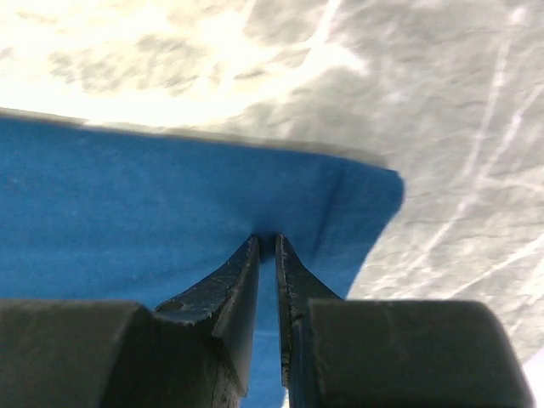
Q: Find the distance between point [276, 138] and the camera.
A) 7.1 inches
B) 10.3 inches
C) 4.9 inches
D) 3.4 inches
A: C)
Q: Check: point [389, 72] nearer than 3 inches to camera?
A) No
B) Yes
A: A)
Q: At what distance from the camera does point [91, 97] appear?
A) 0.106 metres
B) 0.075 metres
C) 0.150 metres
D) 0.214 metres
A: A)
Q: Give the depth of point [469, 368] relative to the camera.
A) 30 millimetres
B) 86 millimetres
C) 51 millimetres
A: A)
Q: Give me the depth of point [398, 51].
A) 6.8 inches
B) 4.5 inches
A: B)
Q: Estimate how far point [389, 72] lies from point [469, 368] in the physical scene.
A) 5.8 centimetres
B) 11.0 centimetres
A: B)
